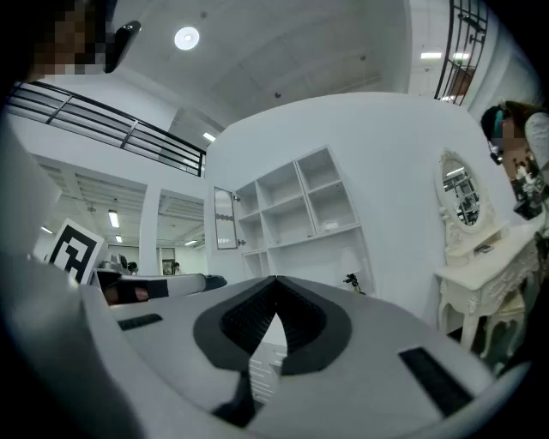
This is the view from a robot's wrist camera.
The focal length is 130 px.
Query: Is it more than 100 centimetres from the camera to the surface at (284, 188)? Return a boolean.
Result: true
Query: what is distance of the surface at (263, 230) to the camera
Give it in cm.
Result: 109.3 centimetres
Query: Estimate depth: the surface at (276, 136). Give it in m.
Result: 1.531 metres
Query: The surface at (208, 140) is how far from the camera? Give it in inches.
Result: 151.2 inches
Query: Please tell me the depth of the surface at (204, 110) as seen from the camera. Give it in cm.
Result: 318.9 centimetres
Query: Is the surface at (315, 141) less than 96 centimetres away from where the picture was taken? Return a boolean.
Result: false
